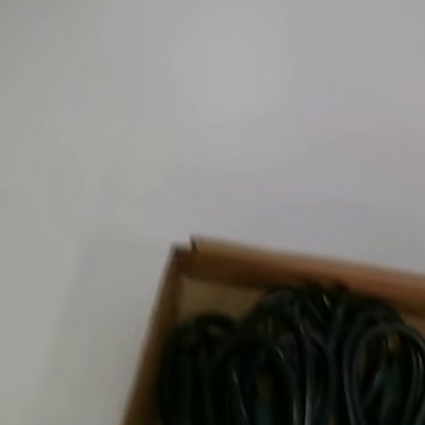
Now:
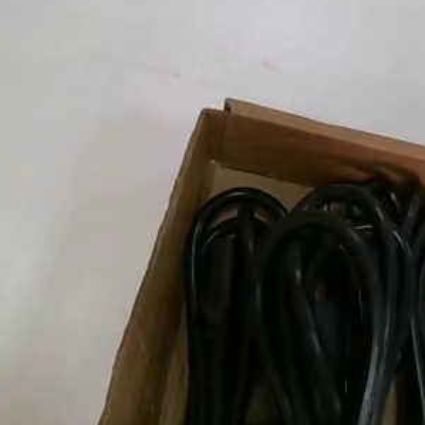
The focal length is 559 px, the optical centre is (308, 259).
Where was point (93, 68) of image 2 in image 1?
[77, 206]
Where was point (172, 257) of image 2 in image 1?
[153, 371]
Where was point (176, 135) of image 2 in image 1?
[150, 257]
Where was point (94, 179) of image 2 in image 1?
[83, 301]
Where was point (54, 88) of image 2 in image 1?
[46, 225]
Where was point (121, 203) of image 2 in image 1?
[106, 320]
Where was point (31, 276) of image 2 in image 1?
[34, 389]
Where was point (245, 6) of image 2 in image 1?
[203, 141]
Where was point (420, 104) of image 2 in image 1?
[353, 213]
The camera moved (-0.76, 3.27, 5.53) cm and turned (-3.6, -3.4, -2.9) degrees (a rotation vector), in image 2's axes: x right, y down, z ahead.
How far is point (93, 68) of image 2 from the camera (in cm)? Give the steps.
Match in image 1: (77, 206)
Lens distortion: small
With the camera's turn undone = (77, 206) rotated by (3.6, 3.4, 2.9) degrees = (117, 161)
Parallax in y = 161 − 68 = 93 px
Pixels from centre = 161 − 259 = -98 px
Depth = (focal length × move down − pixels from centre × move ahead) / parallax = (559 × 3.27 − (-98) × 5.53) / 93 = (1827.93 − (-541.94)) / 93 = 2369.87 / 93 = 25.5 cm
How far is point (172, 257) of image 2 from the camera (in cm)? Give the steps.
Match in image 1: (153, 371)
Lens distortion: small
With the camera's turn undone = (153, 371) rotated by (3.6, 3.4, 2.9) degrees = (185, 327)
Parallax in y = 327 − 257 = 70 px
Pixels from centre = 327 − 259 = 68 px
Depth = (focal length × move down − pixels from centre × move ahead) / parallax = (559 × 3.27 − 68 × 5.53) / 70 = (1827.93 − 376.04) / 70 = 1451.89 / 70 = 20.7 cm
